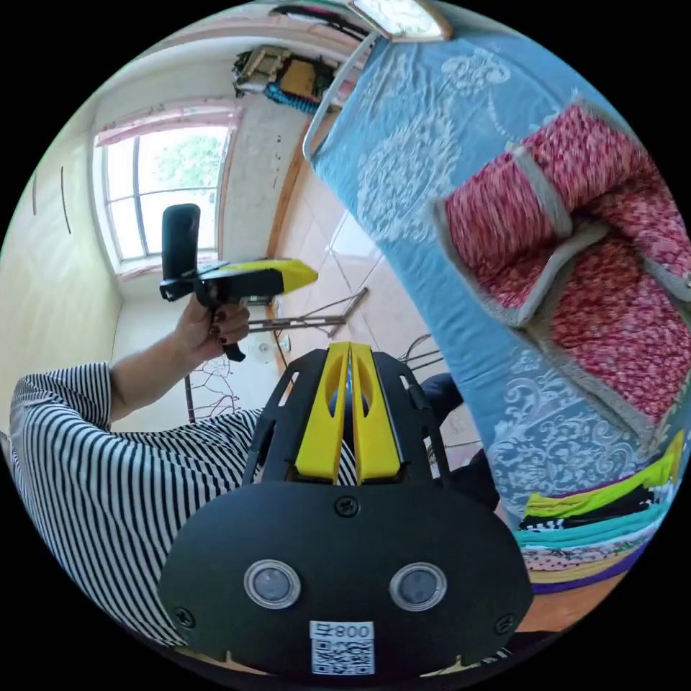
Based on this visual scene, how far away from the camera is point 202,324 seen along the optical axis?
0.19m
